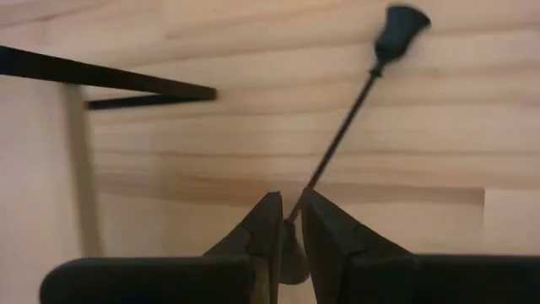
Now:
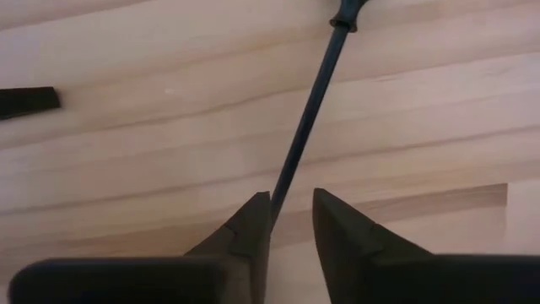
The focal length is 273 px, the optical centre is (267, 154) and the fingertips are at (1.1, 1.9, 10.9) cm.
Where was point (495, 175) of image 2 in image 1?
[477, 181]
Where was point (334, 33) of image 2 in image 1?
[368, 77]
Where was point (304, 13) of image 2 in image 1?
[355, 63]
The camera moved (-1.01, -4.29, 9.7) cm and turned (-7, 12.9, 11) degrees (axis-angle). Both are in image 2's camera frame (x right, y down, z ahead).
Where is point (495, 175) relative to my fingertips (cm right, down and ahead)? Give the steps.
Match in image 1: (477, 181)
Lens distortion: small
With the camera's turn undone = (477, 181) rotated by (7, -12.9, -11) degrees = (391, 116)
Disparity in x = 391 - 495 = -104 px
Pixels from centre = 391 - 267 = 124 px
Depth = (focal length × move right - pixels from centre × move ahead) / disparity = (273 × (-1.01) - 124 × 9.7) / (-104) = (-275.73 - 1202.8) / (-104) = -1478.53 / (-104) = 14.2 cm
Right of the camera = (x - centre x) × depth / focal length = (495 - 267) × 14.2 / 273 = 11.9 cm
Down from the camera = (y - centre y) × depth / focal length = (175 - 154) × 14.2 / 273 = 1.1 cm
From the fingertips = (right, down, depth) - fingertips = (11.9, 1.1, 14.2) - (1.1, 1.9, 10.9) = (10.8, -0.8, 3.3) cm
If I closed now, would that point be between the fingertips? no
